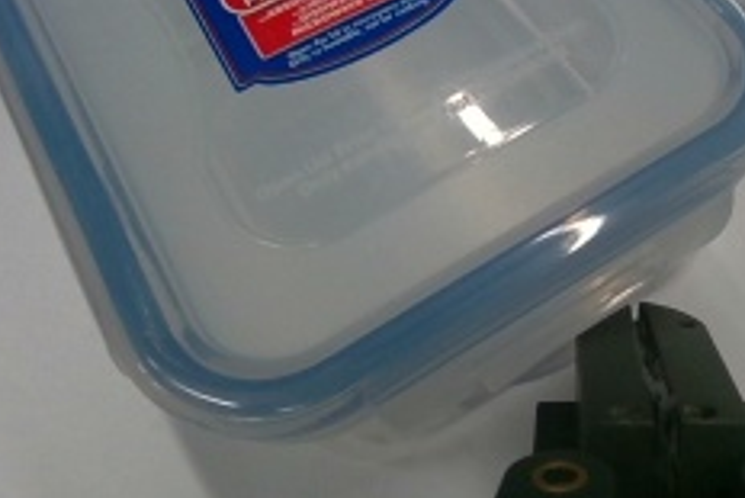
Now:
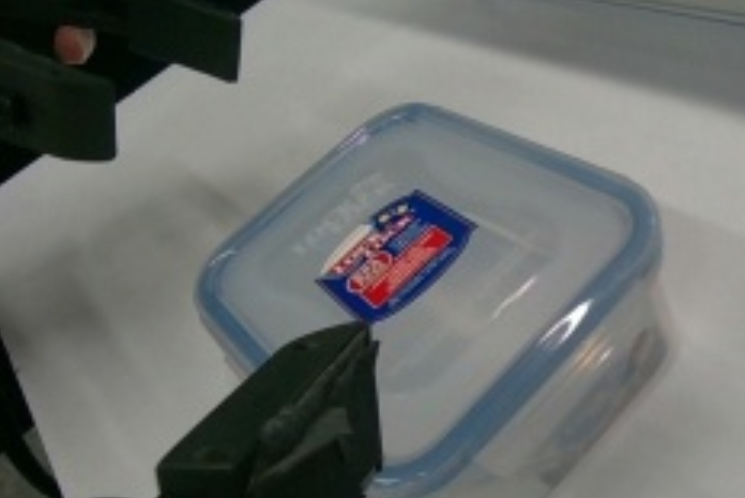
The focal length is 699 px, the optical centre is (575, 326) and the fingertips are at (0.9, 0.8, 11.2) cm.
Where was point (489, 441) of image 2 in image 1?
[407, 386]
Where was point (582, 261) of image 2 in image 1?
[639, 122]
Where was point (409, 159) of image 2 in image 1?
out of view
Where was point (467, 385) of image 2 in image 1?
[399, 266]
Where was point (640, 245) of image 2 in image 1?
out of view
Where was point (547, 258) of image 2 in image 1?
[580, 91]
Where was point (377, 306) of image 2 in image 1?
[266, 56]
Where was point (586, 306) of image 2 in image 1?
[618, 210]
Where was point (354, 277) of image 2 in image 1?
out of view
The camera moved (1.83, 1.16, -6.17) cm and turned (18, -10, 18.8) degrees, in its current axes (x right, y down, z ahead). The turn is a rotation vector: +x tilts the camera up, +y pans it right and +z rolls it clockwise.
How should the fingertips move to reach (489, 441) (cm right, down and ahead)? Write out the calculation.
Same point in image 1: (407, 386)
Lens distortion: small
Without the rotation = (407, 386) rotated by (-18, 10, -18.8) degrees = (589, 649)
Disparity in y = 649 - 441 = 208 px
Pixels from centre = 649 - 326 = 323 px
Depth = (focal length × move down - pixels from centre × move ahead) / disparity = (699 × 1.16 - 323 × (-6.17)) / 208 = (810.84 - (-1992.91)) / 208 = 2803.75 / 208 = 13.5 cm
Right of the camera = (x - centre x) × depth / focal length = (489 - 575) × 13.5 / 699 = -1.7 cm
Down from the camera = (y - centre y) × depth / focal length = (441 - 326) × 13.5 / 699 = 2.2 cm
Offset = (right, down, depth) - fingertips = (-1.7, 2.2, 13.5) - (0.9, 0.8, 11.2) = (-2.6, 1.4, 2.3) cm
Between the fingers? no
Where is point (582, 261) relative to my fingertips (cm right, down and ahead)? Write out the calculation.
Same point in image 1: (639, 122)
Lens distortion: small
Without the rotation = (639, 122) rotated by (-18, 10, -18.8) degrees = (725, 312)
Disparity in x = 725 - 582 = 143 px
Pixels from centre = 725 - 575 = 150 px
Depth = (focal length × move right - pixels from centre × move ahead) / disparity = (699 × 1.83 - 150 × (-6.17)) / 143 = (1279.17 - (-925.5)) / 143 = 2204.67 / 143 = 15.4 cm
Right of the camera = (x - centre x) × depth / focal length = (582 - 575) × 15.4 / 699 = 0.2 cm
Down from the camera = (y - centre y) × depth / focal length = (261 - 326) × 15.4 / 699 = -1.4 cm
Offset = (right, down, depth) - fingertips = (0.2, -1.4, 15.4) - (0.9, 0.8, 11.2) = (-0.7, -2.2, 4.2) cm
Between the fingers? no
